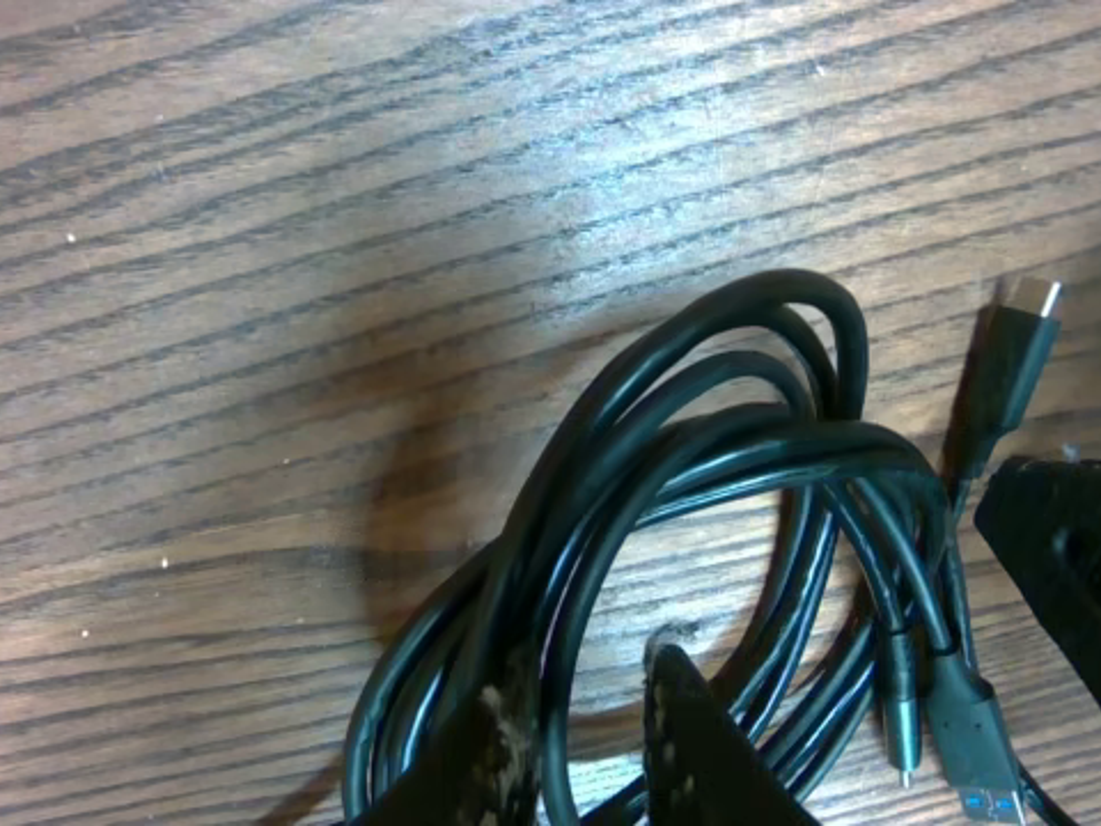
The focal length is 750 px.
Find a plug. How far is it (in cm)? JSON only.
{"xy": [962, 710], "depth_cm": 15.5}
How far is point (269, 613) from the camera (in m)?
0.140
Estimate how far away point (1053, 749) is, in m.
0.174
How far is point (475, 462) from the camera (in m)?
0.141
